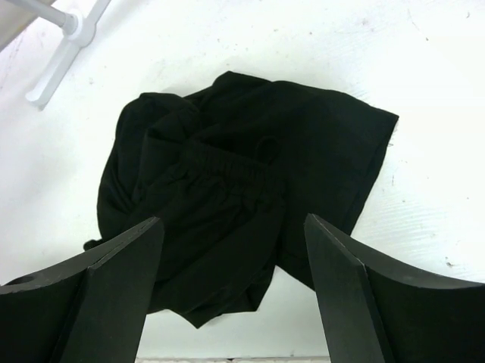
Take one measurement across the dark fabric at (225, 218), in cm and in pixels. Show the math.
True size ≈ 30.9 cm
Edges: (191, 322), (270, 82)
Size in the image = √((270 − 191)² + (322 − 82)²) = 253 px
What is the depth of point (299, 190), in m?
0.344
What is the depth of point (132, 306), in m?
0.108
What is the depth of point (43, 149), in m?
0.587
